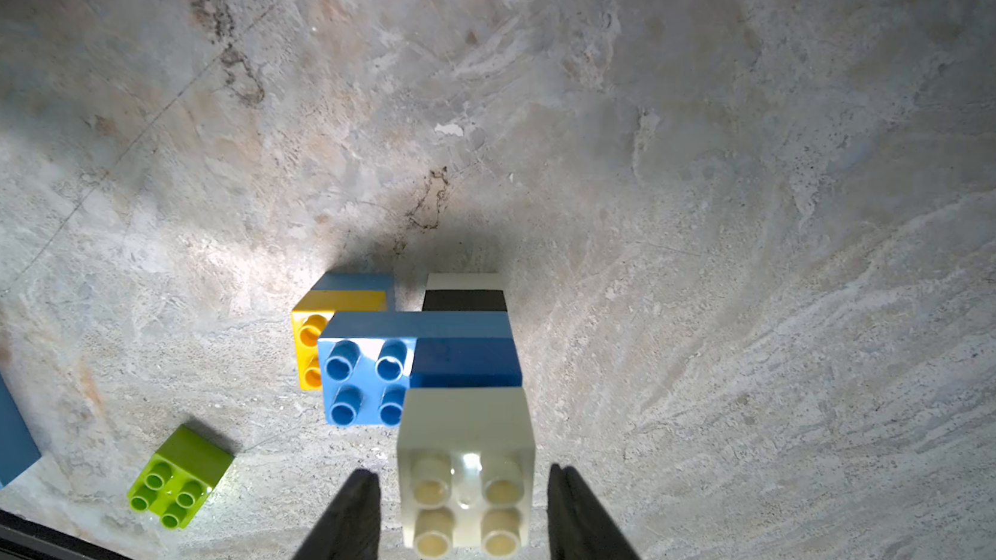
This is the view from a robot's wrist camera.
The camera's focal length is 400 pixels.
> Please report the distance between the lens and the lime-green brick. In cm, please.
around 20.0 cm
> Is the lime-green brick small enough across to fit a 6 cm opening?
yes
